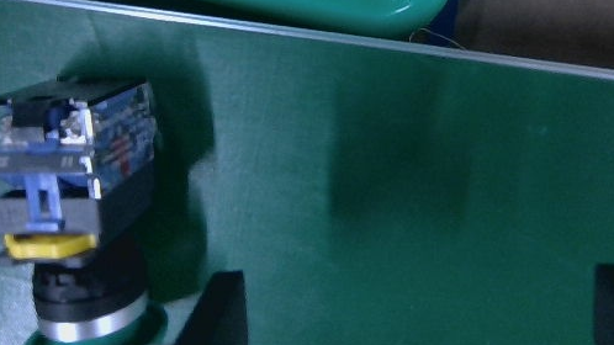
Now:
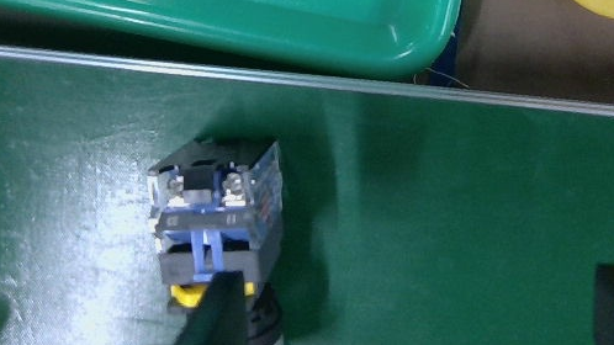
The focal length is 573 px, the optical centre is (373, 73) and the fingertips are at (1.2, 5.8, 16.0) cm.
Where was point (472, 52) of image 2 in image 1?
[475, 12]
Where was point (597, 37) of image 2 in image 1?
out of view
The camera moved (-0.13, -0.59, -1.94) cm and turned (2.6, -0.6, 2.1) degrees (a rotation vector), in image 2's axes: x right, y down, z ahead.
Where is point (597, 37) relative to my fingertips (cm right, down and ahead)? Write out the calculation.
Same point in image 1: out of view, so can't triangulate
Estimated depth ≈ 24.8 cm
Right of the camera = (x − centre x) × depth ÷ focal length = (597 − 373) × 24.8 ÷ 573 = 9.7 cm
Down from the camera = (y − centre y) × depth ÷ focal length = (37 − 73) × 24.8 ÷ 573 = -1.6 cm
From the fingertips = (right, down, depth) − fingertips = (9.7, -1.6, 24.8) − (1.2, 5.8, 16.0) = (8.5, -7.4, 8.8) cm
Between the fingers? no
